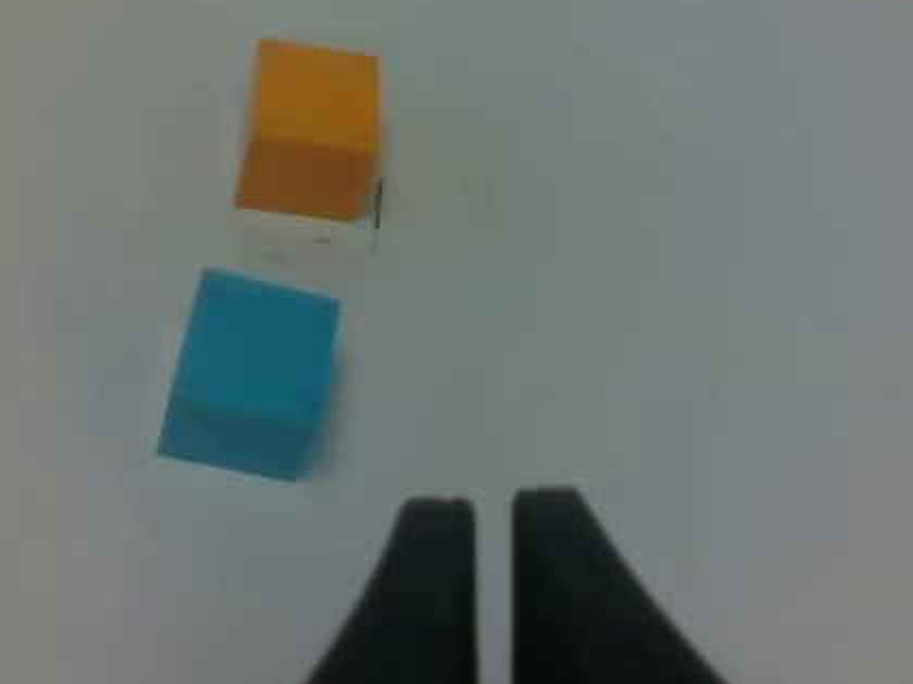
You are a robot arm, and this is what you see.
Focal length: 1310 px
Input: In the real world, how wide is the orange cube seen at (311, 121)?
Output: 4.0cm
